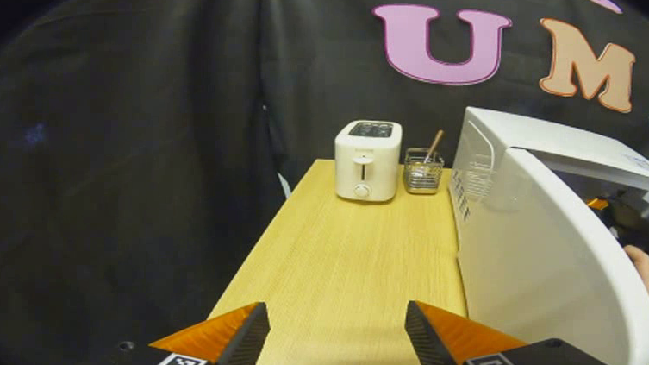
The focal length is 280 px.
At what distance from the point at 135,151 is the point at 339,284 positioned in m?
0.413

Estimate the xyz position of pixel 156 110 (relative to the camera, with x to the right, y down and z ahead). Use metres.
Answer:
(-0.300, -0.152, 0.413)

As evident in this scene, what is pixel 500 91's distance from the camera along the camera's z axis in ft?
1.758

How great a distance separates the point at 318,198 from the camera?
0.592m

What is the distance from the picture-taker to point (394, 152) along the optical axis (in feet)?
1.663

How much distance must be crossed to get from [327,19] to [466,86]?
0.383 m

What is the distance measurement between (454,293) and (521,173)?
0.221 metres

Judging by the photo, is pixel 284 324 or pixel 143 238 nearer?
pixel 284 324

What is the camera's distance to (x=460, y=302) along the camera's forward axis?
1.035ft

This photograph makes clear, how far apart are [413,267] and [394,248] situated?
0.181 feet

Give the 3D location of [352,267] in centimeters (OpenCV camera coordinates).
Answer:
(4.3, 14.5, 39.8)

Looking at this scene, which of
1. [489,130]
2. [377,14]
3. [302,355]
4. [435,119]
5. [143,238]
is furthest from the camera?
[435,119]

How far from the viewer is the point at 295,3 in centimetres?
55.5

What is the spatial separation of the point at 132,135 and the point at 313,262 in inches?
15.28

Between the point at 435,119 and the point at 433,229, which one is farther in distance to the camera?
the point at 435,119

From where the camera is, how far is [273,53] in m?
0.632

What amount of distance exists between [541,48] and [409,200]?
1.792ft

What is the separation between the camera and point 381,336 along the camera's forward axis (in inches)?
11.02

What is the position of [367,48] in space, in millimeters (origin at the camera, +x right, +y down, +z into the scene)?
(99, -372, 594)

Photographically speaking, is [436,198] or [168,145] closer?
[168,145]

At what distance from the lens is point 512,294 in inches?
7.77

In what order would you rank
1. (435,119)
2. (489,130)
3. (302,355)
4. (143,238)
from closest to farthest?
(302,355), (489,130), (143,238), (435,119)

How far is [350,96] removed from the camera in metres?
0.672
